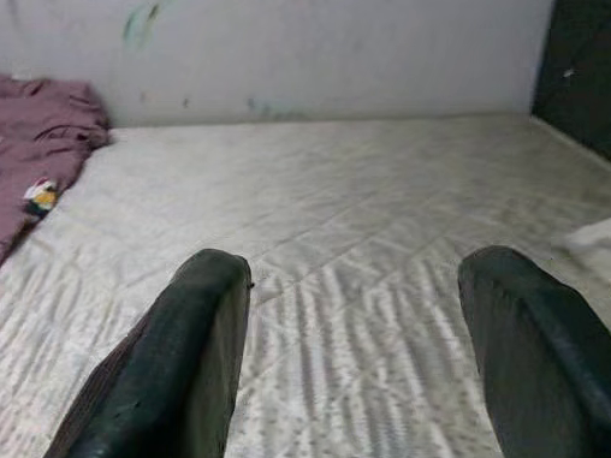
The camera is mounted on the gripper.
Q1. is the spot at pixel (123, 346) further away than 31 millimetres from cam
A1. yes

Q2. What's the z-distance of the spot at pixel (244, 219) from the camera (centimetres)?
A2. The spot at pixel (244, 219) sits about 92.6 centimetres away.

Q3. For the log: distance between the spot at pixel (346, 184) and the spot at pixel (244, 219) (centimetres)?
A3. Just about 24.8 centimetres.

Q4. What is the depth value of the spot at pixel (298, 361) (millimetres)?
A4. Roughly 615 millimetres from the viewpoint.

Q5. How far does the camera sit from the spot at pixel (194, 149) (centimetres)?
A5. Its depth is about 123.9 centimetres.

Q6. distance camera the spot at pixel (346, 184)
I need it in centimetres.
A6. About 104.7 centimetres.

